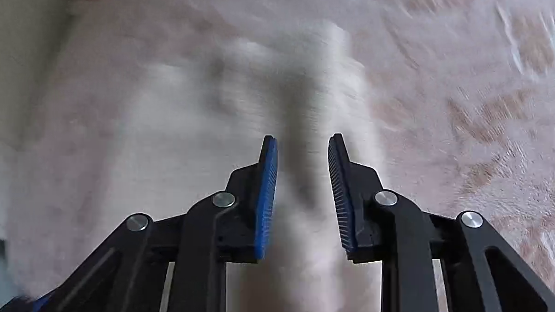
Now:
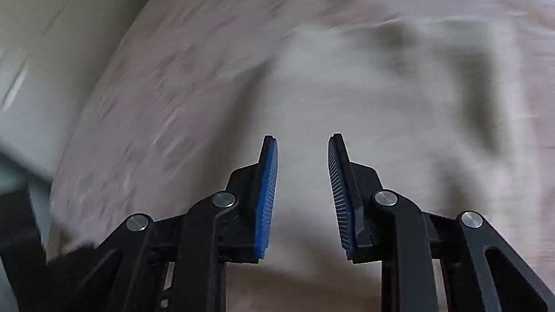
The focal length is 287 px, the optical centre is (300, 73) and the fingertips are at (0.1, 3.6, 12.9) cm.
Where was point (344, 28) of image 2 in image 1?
[196, 58]
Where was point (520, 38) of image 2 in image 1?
[386, 34]
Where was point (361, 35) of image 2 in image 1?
[203, 64]
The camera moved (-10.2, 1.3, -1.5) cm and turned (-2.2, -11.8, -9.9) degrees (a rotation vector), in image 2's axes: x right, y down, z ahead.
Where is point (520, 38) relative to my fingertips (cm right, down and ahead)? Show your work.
Same point in image 1: (386, 34)
Lens distortion: too large to triangulate
Depth ≈ 23.8 cm
Right of the camera ≈ 23.5 cm
Down from the camera ≈ -3.8 cm
Offset = (right, down, depth) − fingertips = (23.5, -3.8, 23.8) − (0.1, 3.6, 12.9) = (23.4, -7.4, 10.9) cm
Between the fingers? no
